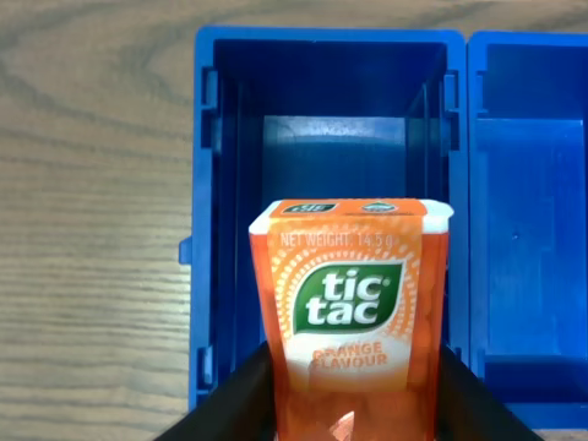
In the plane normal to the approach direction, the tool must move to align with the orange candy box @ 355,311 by 0.2cm right and 2.4cm up.
